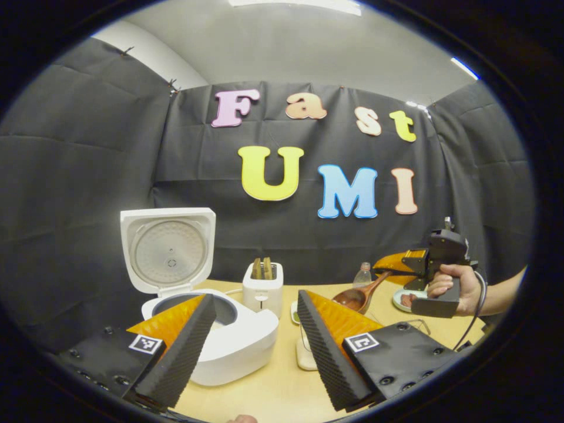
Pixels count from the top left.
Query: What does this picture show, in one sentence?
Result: A fisheye view past two gripper jaws shows a table with kitchen items in front of a dark cloth backdrop decorated with colourful letters.
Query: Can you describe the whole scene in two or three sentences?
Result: A light wooden table holds an open white rice cooker, a white toaster and a few other items, with dark fabric hung around it and colourful letters on the back. Two black and orange gripper jaws reach in from the bottom of the view. On the right, a person's hand holds another gripper device near a wooden spoon or ladle.
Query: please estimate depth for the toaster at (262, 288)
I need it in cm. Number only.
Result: 55.9
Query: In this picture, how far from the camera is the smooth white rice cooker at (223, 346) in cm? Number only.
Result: 22.2
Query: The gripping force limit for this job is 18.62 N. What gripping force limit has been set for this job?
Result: The gripping force limit is 18.62 N.
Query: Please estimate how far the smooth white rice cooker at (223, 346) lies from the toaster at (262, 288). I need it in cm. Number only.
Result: 34.0
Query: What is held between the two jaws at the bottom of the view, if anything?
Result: Nothing; they are open and empty.
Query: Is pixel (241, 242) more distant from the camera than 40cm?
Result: Yep.
